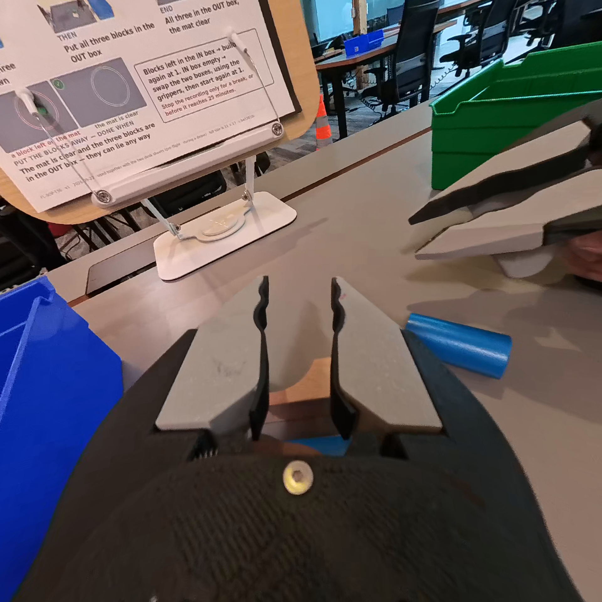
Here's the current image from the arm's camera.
[request] Tell me how far into the scene point [67, 367] sits, measured from the camera. (in metres)
[reply] approx. 0.174 m
[request] Which is the closer of the two, point [287, 266] or point [298, 145]?
[reply] point [287, 266]
[request] What's the depth to point [1, 32]? (in metres)
[reply] approx. 0.198 m
[request] From this vantage point, how far off is point [553, 437]? (in metres)
[reply] approx. 0.143 m
[request] how far away is point [101, 182] from the camera in this shot
(in metres)
[reply] approx. 0.247 m
[request] How far away does point [275, 198] sit from the point where this was shot? (in metres)
[reply] approx. 0.457 m
